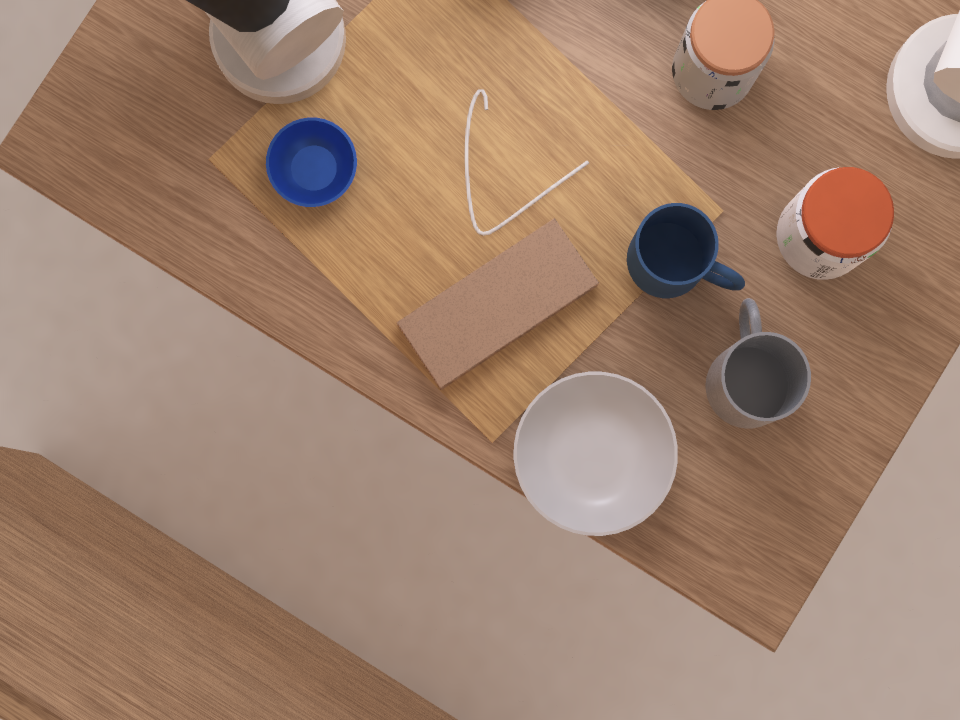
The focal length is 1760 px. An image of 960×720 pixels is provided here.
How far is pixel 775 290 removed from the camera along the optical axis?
5.494 ft

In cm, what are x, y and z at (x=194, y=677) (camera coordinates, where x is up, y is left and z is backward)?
(-27.4, 24.7, -151.9)

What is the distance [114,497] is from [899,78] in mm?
1350

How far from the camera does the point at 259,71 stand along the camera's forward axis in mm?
1546

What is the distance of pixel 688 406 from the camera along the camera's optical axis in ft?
5.456

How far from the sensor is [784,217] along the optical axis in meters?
1.638

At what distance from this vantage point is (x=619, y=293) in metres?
1.670

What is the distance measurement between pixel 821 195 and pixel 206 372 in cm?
122.5

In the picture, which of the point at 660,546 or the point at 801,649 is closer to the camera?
the point at 660,546

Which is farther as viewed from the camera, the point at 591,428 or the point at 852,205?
the point at 591,428

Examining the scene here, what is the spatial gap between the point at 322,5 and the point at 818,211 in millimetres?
471

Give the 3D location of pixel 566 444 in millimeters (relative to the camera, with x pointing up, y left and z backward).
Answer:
(-80, -81, -1655)

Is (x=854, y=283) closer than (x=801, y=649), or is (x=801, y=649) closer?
(x=854, y=283)

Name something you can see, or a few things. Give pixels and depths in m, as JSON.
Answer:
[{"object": "jar", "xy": [835, 223], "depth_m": 1.553}]

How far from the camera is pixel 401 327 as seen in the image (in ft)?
5.394

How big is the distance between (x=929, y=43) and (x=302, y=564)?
124.6cm

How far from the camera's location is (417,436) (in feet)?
8.338

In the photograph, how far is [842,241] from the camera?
1552 mm
